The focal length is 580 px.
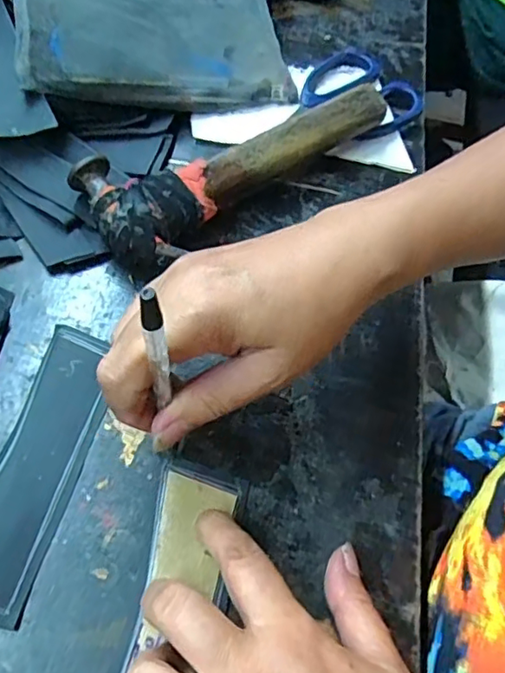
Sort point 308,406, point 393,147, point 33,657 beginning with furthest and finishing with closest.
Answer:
point 393,147, point 308,406, point 33,657

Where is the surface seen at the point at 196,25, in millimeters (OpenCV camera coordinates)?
(-44, -242, 433)

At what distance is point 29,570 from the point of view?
0.921 feet

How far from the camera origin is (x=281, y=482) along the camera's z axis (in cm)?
31.1

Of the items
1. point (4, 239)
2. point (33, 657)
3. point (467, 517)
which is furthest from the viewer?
point (4, 239)

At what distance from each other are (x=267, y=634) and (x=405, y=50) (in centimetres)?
46.1

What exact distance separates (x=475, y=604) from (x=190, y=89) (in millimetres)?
366

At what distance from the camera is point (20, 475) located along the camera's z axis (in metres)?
0.299

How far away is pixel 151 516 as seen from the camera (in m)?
0.299

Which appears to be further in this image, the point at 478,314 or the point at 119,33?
the point at 478,314

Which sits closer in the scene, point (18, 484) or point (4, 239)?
point (18, 484)

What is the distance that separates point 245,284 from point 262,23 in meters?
0.317

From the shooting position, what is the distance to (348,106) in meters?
0.399

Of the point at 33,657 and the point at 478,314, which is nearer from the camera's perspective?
the point at 33,657

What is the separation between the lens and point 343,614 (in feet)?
0.856

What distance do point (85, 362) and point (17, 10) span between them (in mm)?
242

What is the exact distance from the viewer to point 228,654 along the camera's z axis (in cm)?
22.1

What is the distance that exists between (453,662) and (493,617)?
0.032 metres

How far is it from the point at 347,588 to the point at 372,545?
3.8 centimetres

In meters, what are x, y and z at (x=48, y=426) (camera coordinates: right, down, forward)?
(-0.111, 0.048, 0.311)

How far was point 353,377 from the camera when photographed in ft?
1.124

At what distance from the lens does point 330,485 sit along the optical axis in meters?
0.312

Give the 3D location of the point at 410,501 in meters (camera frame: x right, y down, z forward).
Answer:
(0.082, 0.085, 0.312)
